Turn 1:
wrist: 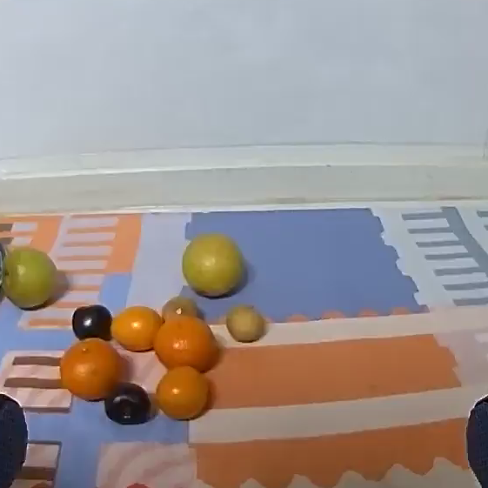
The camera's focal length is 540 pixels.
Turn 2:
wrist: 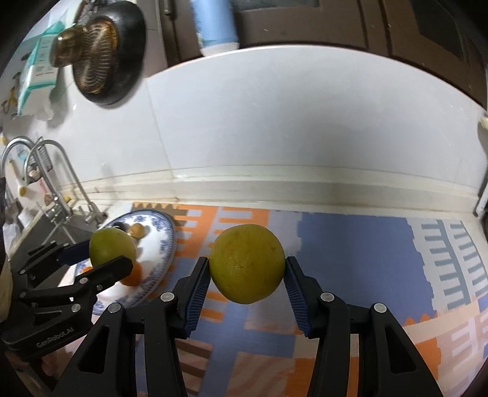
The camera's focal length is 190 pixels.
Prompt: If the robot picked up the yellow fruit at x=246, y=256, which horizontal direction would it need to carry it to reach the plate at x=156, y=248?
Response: left

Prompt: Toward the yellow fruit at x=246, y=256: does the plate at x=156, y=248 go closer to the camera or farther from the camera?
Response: closer

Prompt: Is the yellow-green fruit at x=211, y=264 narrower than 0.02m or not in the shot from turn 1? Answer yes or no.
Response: No

